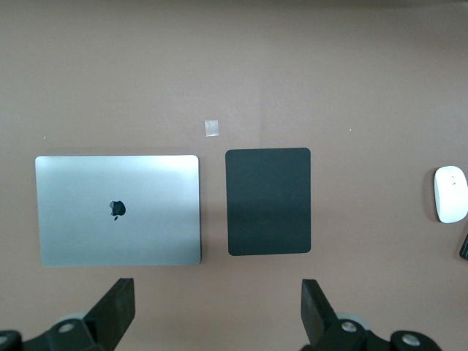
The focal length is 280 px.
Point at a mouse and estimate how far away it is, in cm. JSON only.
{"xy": [450, 194], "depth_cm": 54.7}
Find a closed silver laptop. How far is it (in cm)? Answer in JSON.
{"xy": [121, 210], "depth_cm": 53.3}
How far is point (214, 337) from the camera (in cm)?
57.1
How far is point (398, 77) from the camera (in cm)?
53.6
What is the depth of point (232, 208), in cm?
54.7
